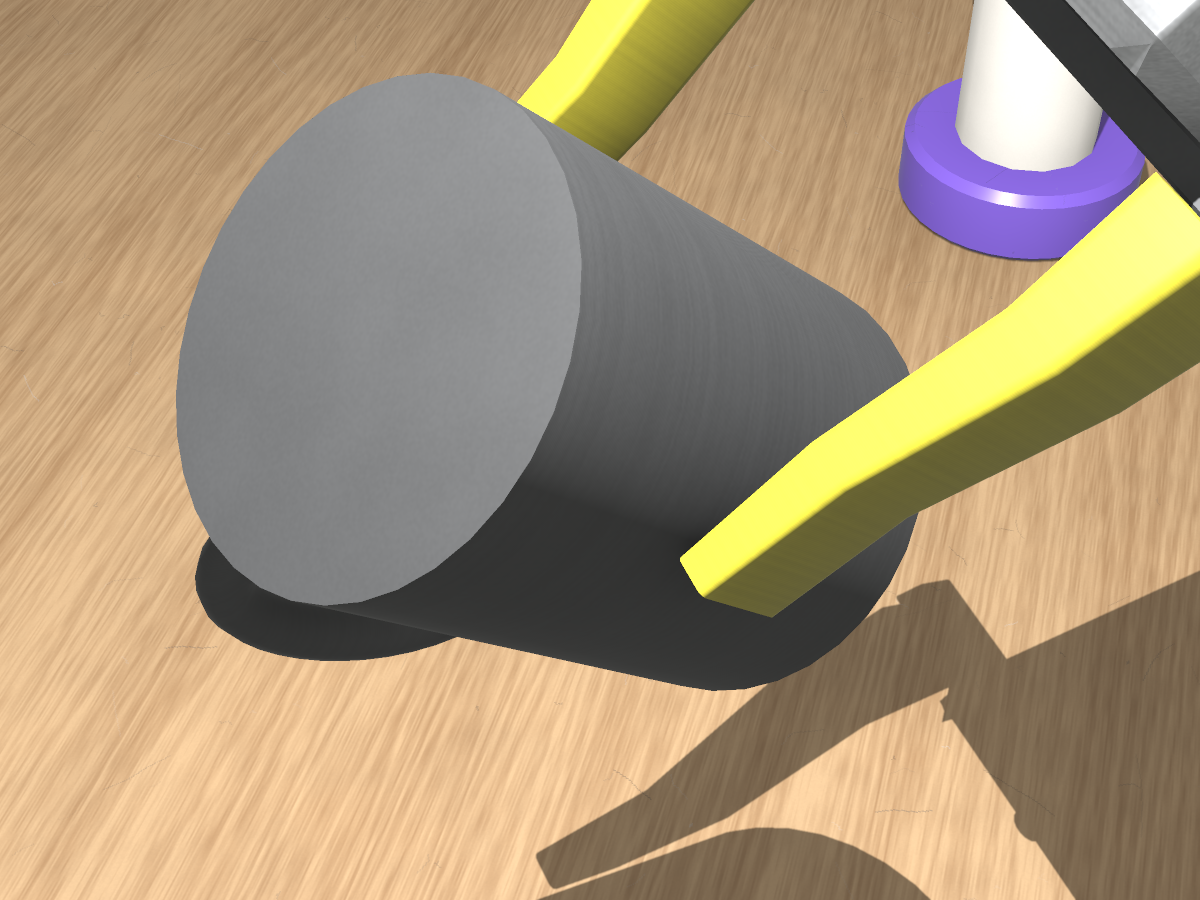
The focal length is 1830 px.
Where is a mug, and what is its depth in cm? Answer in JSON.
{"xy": [503, 400], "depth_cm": 23.4}
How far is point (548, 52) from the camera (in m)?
0.94
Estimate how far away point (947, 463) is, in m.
0.25
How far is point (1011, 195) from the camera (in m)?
0.79
